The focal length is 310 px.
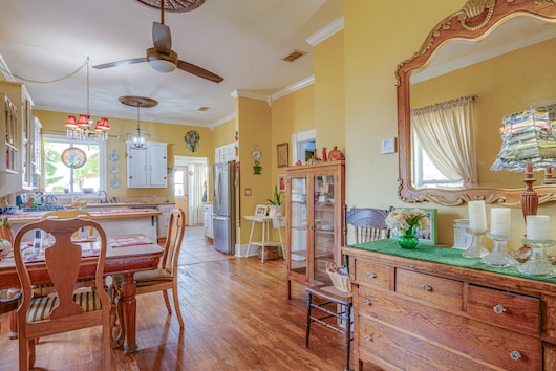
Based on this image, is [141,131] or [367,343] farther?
[141,131]

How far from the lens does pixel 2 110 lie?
143 inches

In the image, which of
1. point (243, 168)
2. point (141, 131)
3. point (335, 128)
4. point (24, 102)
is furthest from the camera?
point (141, 131)

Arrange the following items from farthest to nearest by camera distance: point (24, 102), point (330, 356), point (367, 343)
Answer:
1. point (24, 102)
2. point (330, 356)
3. point (367, 343)

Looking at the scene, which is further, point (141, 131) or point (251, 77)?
point (141, 131)

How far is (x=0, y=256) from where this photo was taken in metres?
2.26

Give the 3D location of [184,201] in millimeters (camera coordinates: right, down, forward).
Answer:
(-3199, 570, 10955)

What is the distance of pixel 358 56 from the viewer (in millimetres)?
2782

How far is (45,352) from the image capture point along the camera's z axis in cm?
252

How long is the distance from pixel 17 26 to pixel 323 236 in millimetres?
4062

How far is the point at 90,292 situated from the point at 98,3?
8.85 ft

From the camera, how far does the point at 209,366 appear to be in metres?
2.22

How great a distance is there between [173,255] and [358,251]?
69.2 inches

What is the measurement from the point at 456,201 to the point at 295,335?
1689 millimetres

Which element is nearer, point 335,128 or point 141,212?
point 335,128

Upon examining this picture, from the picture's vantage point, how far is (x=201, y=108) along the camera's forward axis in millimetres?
7025

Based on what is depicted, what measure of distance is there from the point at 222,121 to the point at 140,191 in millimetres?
2680

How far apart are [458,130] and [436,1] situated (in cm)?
92

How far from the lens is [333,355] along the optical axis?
2290 mm

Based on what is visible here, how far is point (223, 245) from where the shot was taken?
622 centimetres

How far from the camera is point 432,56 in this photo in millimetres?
2133

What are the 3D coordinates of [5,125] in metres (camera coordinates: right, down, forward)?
(-3.01, -0.66, 3.68)

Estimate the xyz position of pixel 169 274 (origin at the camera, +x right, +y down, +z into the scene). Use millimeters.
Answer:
(-1016, 840, 2999)
